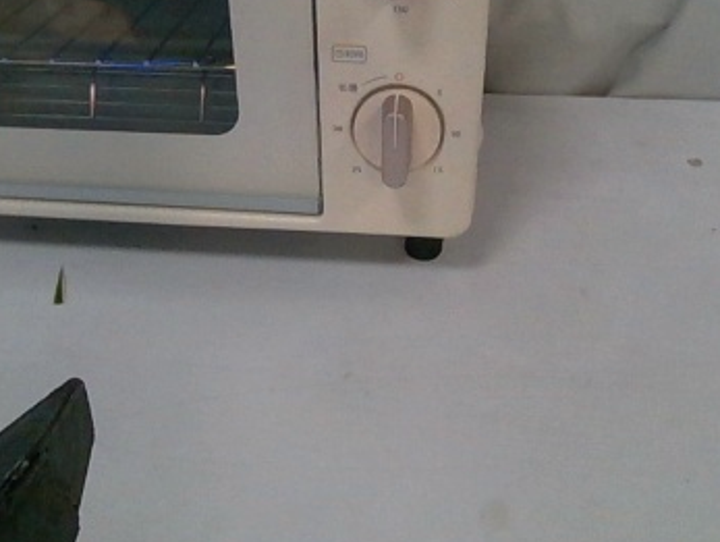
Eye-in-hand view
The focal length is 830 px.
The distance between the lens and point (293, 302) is 361 mm.
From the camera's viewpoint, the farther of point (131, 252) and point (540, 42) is point (540, 42).
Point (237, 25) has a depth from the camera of 306 mm.
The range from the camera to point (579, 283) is 379 mm.
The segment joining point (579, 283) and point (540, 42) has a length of 201 mm.
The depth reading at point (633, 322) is 358 mm.
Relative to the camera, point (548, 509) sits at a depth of 277 mm.
